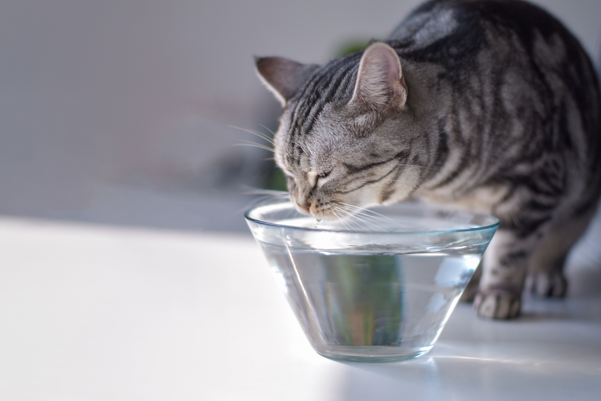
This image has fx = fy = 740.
So how far away from us is point (364, 141) in this picture in centimetres? Format: JSON
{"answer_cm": 59.9}
What's the depth of the clear glass bowl at (373, 274) in this frame in centimetres? Format: JSON
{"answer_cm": 51.4}
Which is further into the scene, point (363, 193) or point (381, 286)? Format: JSON
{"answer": "point (363, 193)"}
Say whether point (487, 122) is located less than 150 centimetres from the camera that shot this. Format: JSON
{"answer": true}
Any idea how far the clear glass bowl at (373, 274) is from point (363, 193) in centimetres? Format: JSON
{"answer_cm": 12.0}
Please compute the straight-line distance between point (381, 286) and point (364, 141). [centimetres] Format: JSON
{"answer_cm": 13.6}
